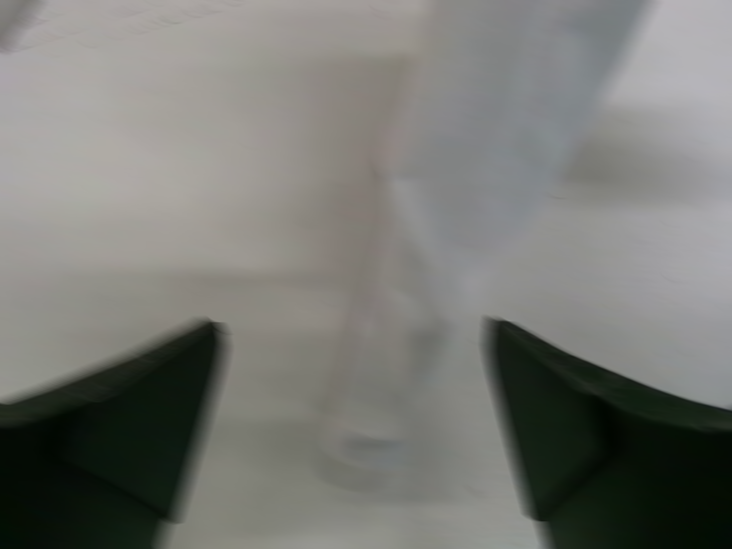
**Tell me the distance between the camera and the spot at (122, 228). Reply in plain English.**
25.7 centimetres, roughly.

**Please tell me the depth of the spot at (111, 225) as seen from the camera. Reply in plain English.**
Looks like 25.7 centimetres.

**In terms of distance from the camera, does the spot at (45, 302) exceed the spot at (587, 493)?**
yes

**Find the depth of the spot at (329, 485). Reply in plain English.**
Roughly 18.8 centimetres.

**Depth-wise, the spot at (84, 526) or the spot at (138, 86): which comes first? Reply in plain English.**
Should be the spot at (84, 526).

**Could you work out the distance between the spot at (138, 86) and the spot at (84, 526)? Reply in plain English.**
Estimated: 32.8 centimetres.

